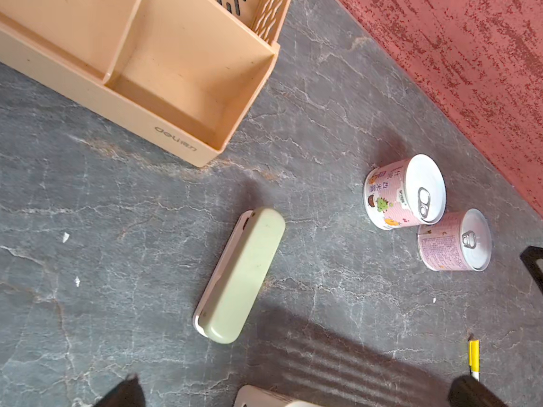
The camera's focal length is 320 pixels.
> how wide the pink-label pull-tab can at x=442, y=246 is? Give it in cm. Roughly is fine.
The physical width of the pink-label pull-tab can at x=442, y=246 comes out to 10 centimetres.
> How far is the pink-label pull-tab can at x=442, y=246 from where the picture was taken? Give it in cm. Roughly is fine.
The distance between the lens and the pink-label pull-tab can at x=442, y=246 is 41 centimetres.
